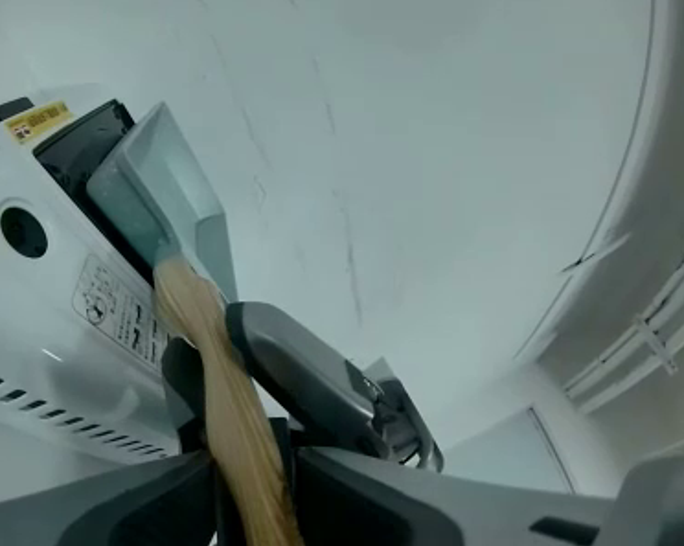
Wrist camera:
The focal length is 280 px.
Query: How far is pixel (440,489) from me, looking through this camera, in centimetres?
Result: Roughly 5.9 centimetres.
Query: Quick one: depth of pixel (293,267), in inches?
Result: It's about 20.6 inches away.
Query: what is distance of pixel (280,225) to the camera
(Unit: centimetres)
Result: Maybe 46.0 centimetres.
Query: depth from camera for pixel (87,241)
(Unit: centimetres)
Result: Roughly 9.9 centimetres from the viewpoint.
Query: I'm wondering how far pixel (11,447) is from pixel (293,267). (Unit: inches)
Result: approx 19.0 inches
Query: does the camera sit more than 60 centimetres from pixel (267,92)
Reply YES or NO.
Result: NO
